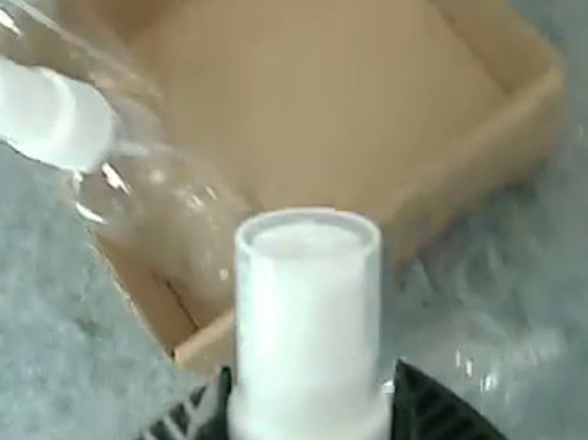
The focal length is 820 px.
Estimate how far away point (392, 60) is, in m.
0.341
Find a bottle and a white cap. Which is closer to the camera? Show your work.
Bottle: pixel (150, 197), depth ≈ 26.7 cm
White cap: pixel (50, 115), depth ≈ 21.4 cm
Depths: 21.4 < 26.7
Answer: white cap
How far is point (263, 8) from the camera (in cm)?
36.0
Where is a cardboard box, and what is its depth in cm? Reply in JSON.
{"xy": [328, 51], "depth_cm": 34.8}
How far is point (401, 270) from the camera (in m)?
0.318
